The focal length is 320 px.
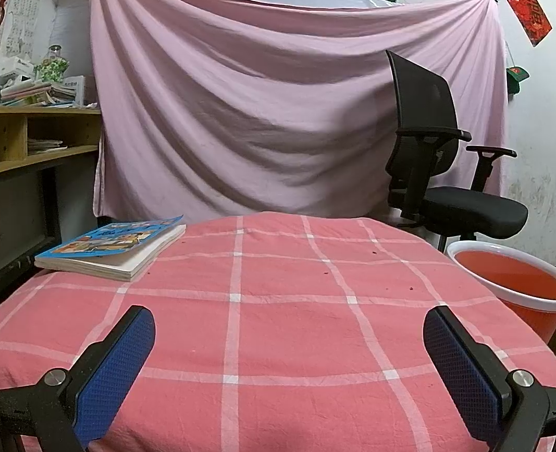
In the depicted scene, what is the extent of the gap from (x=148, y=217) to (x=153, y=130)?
12.80 inches

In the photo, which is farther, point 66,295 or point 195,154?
point 195,154

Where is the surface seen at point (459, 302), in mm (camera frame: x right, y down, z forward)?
(196, 84, 299)

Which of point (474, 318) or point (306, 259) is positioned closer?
point (474, 318)

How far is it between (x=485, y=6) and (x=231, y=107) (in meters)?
1.38

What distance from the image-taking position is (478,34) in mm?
1110

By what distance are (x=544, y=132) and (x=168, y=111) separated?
197.1cm

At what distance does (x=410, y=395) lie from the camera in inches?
6.77

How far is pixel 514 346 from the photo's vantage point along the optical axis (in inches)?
8.29

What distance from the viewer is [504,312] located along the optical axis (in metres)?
0.28

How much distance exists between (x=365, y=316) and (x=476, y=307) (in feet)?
0.45

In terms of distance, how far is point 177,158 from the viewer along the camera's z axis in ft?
3.68

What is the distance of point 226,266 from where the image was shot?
34.3 cm

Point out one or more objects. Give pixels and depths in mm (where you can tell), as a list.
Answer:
- tabletop (284,336): 235 mm
- black chair (473,210): 756 mm
- orange bin (519,289)
- book (112,244): 336 mm

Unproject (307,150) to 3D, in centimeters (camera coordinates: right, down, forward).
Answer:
(11.2, -28.4, 118.9)

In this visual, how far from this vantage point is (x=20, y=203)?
38.65 inches

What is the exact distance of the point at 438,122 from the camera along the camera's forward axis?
107.3cm

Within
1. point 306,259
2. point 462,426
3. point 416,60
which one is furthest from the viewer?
point 416,60
